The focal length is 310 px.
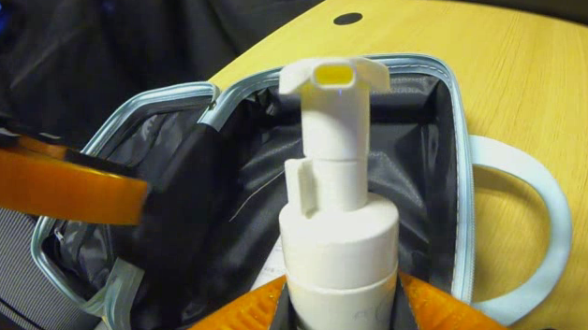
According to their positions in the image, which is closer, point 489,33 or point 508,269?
point 508,269

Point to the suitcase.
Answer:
[455,179]

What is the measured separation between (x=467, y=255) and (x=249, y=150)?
0.252 m

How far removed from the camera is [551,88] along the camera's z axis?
0.267 m

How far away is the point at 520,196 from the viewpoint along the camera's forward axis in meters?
0.211

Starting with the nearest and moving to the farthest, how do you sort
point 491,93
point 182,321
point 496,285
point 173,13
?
1. point 496,285
2. point 182,321
3. point 491,93
4. point 173,13

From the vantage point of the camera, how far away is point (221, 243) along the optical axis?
273mm

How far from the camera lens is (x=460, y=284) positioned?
0.385 ft

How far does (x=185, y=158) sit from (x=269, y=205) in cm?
9.1

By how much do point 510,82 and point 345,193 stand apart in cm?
35.4

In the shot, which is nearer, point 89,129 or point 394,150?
point 394,150

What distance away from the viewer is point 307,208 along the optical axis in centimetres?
9.7

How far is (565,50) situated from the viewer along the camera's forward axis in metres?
0.285

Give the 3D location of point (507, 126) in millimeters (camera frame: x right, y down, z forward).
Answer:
(231, -46, 267)

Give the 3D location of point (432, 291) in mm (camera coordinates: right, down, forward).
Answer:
(55, 61, 106)

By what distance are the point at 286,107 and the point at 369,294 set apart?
260mm

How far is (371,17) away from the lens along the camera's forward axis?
510 millimetres

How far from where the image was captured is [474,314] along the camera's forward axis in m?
0.082

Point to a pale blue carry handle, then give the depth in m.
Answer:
[537, 225], 0.190 m

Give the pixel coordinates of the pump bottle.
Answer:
(339, 245)
